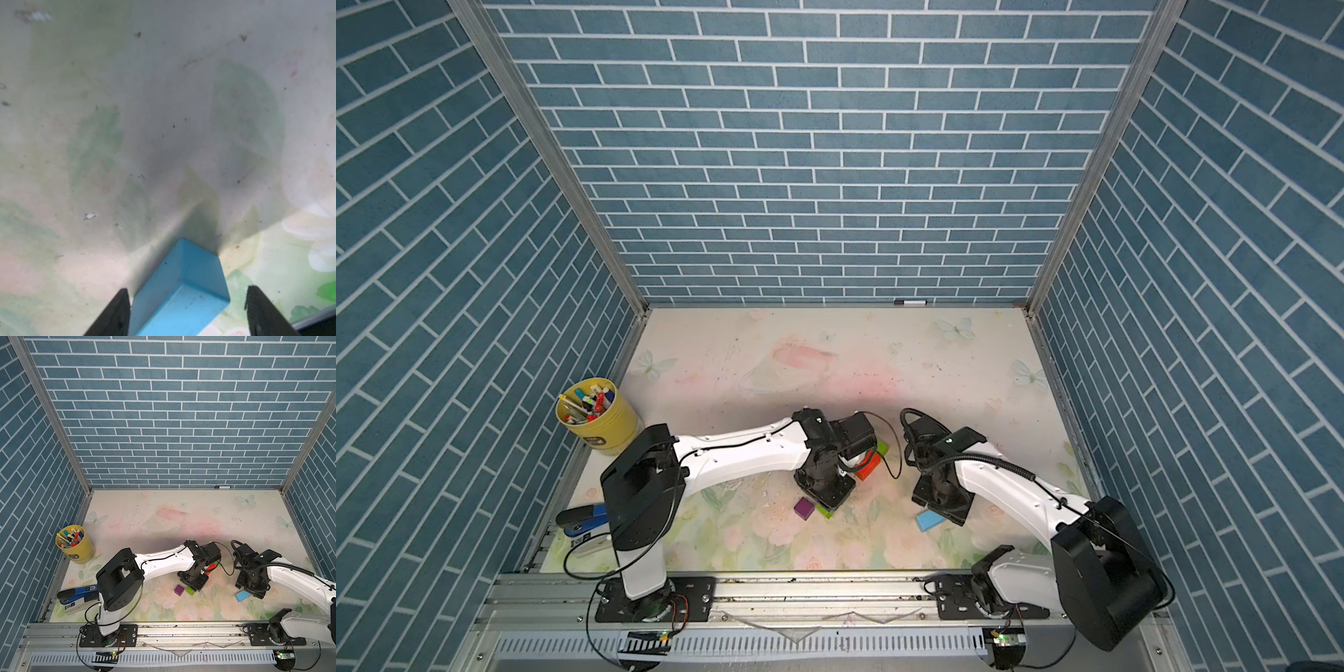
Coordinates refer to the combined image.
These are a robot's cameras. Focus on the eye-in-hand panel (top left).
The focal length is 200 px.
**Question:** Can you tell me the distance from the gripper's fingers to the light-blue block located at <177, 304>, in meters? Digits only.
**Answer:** 0.007

